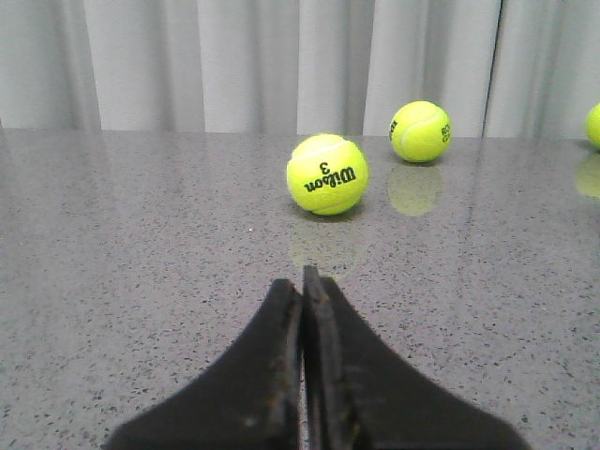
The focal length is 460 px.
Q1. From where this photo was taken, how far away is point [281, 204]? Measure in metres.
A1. 0.432 m

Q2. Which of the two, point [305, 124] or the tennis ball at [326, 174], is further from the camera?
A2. Point [305, 124]

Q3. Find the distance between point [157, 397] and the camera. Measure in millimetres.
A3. 217 mm

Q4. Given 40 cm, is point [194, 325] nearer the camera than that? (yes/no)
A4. Yes

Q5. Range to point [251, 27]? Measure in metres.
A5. 0.632 m

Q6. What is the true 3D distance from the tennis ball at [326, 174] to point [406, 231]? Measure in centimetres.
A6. 8.0 cm

